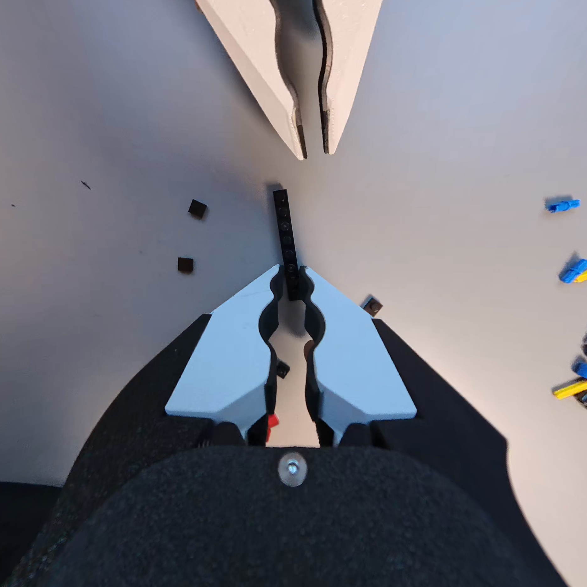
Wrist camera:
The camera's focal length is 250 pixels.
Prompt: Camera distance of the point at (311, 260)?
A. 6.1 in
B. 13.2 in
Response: A

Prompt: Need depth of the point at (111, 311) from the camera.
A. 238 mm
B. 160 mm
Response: B

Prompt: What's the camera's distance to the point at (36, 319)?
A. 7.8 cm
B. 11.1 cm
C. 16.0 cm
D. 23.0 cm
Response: C

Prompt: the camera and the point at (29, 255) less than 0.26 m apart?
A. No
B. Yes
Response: B

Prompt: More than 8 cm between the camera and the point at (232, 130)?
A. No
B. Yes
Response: B

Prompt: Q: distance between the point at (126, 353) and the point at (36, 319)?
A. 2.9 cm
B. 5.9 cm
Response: B

